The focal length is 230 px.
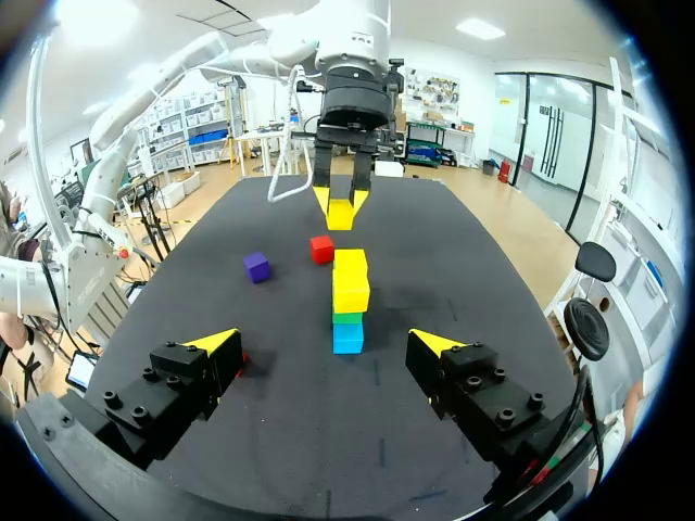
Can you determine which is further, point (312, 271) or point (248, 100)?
point (248, 100)

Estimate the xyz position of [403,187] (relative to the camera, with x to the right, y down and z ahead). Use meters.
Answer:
(0.205, -0.190, 0.628)

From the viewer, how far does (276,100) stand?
331.9 centimetres

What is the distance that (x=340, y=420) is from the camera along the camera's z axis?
17.3 centimetres

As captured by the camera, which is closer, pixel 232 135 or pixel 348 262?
pixel 348 262

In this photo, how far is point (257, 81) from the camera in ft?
10.29

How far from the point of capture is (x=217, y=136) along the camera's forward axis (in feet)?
11.63

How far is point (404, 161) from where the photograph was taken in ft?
11.85

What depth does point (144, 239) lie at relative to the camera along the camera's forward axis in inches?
69.73

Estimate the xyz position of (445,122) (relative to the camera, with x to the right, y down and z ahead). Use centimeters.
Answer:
(220.4, -255.7, 356.9)

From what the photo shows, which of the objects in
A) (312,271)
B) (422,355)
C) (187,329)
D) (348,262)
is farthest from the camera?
(312,271)

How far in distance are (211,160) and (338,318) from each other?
4787mm

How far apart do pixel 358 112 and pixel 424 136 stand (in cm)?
439.4

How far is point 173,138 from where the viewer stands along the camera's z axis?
349.0 centimetres

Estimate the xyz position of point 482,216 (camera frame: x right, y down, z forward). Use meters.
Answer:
(1.662, -0.402, 2.141)

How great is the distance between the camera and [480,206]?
2.34m

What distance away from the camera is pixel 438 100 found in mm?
3356

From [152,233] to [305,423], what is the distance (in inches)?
65.47

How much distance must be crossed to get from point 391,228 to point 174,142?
513.9cm

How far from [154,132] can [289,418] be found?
3.92 metres

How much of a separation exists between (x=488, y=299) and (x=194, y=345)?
0.36 m

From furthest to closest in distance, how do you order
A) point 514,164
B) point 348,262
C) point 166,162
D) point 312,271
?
point 166,162 → point 514,164 → point 312,271 → point 348,262

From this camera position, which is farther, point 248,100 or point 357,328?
point 248,100
